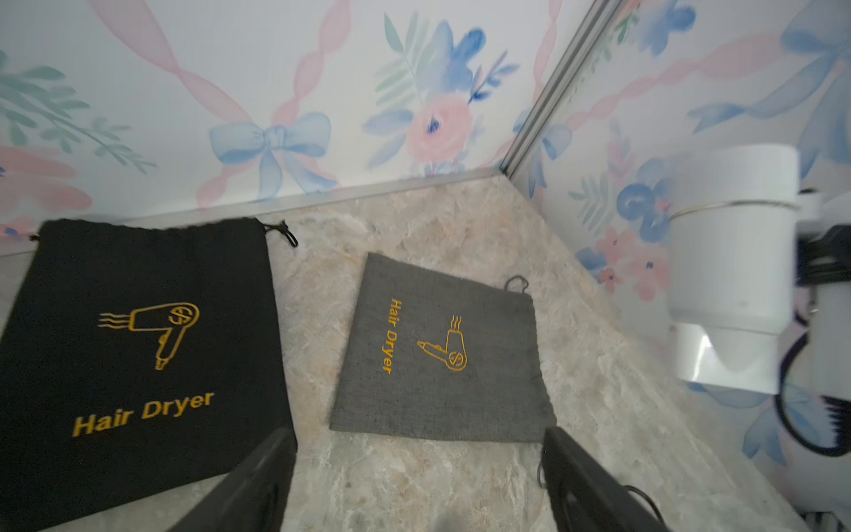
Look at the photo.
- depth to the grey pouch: 36 cm.
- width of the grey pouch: 25 cm.
